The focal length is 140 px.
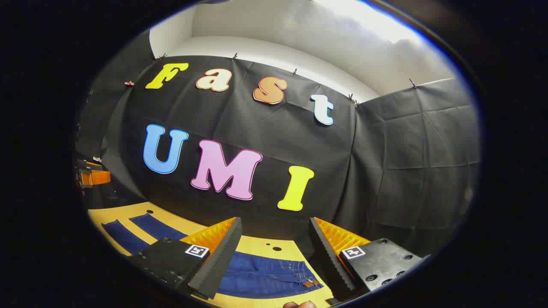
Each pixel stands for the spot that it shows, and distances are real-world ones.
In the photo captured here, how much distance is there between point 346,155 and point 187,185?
0.997m

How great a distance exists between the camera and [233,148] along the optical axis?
665mm

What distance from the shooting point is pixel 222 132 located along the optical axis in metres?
0.665

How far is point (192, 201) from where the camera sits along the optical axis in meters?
0.624

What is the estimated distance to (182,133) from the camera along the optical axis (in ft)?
2.052

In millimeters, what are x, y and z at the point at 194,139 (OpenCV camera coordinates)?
(-433, -111, 643)

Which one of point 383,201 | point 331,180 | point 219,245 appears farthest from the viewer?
point 331,180

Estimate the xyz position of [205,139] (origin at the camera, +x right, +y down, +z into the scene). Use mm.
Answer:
(-366, -107, 654)

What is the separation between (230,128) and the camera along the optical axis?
66.8 cm

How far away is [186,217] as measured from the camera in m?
0.610

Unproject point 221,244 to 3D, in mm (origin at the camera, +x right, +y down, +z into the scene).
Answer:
(-42, 78, 80)

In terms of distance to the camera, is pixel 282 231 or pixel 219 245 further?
pixel 282 231

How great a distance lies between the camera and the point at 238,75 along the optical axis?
70.3 centimetres

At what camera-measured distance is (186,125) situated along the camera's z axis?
2.088 ft

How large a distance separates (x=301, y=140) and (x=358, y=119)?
0.510m

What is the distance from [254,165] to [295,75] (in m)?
0.733

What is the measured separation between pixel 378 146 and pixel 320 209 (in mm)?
575

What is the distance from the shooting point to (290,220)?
73.0 cm

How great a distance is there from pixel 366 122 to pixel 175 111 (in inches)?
48.45

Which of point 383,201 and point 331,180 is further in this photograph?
point 331,180

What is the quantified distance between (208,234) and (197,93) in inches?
33.99

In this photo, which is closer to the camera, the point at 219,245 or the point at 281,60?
the point at 219,245

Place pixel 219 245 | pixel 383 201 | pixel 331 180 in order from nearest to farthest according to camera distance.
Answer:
pixel 219 245
pixel 383 201
pixel 331 180
